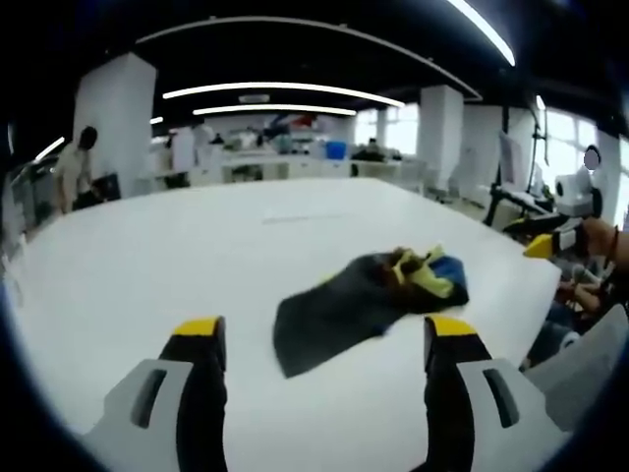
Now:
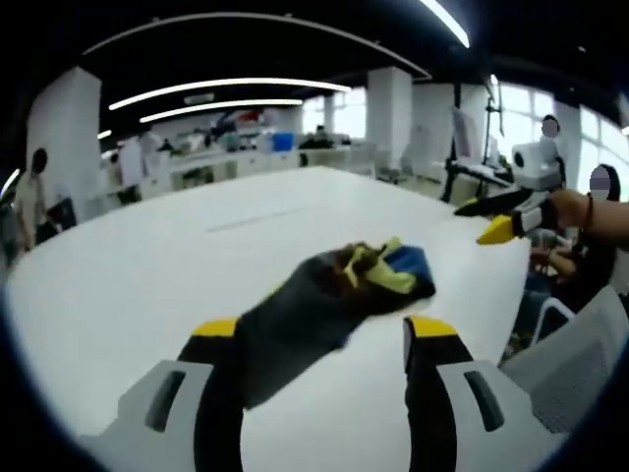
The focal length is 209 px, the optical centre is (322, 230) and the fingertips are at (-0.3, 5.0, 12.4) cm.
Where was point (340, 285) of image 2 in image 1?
[387, 281]
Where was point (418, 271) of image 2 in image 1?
[455, 279]
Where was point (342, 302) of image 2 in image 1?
[388, 296]
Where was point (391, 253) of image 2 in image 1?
[434, 260]
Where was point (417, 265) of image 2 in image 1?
[455, 273]
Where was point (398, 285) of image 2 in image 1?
[437, 289]
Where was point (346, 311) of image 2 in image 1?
[390, 305]
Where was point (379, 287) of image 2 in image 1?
[421, 289]
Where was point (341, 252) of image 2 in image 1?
[391, 254]
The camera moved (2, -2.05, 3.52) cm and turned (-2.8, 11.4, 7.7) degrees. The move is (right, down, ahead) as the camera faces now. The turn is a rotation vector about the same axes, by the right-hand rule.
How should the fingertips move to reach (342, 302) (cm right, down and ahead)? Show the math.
In image 1: (388, 296)
Lens distortion: small
With the camera's turn undone = (388, 296) rotated by (2.8, -11.4, -7.7) degrees = (351, 276)
Shift in y = 276 − 302 = -26 px
Pixels from centre = 276 − 230 = 46 px
Depth = (focal length × move down − pixels from centre × move ahead) / shift = (209 × (-2.05) − 46 × 3.52) / (-26) = (-428.45 − 161.92) / (-26) = -590.37 / (-26) = 22.7 cm
Right of the camera ≈ 2.3 cm
Down from the camera ≈ 8.2 cm
Offset = (right, down, depth) − fingertips = (2.3, 8.2, 22.7) − (-0.3, 5.0, 12.4) = (2.6, 3.2, 10.3) cm
Between the fingers? no
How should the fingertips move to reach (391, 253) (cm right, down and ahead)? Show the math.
In image 1: (434, 260)
Lens distortion: too large to triangulate
Estimated depth ≈ 29.4 cm
Right of the camera ≈ 10.1 cm
Down from the camera ≈ 3.4 cm
Offset = (right, down, depth) − fingertips = (10.1, 3.4, 29.4) − (-0.3, 5.0, 12.4) = (10.4, -1.6, 17.0) cm
Between the fingers? no
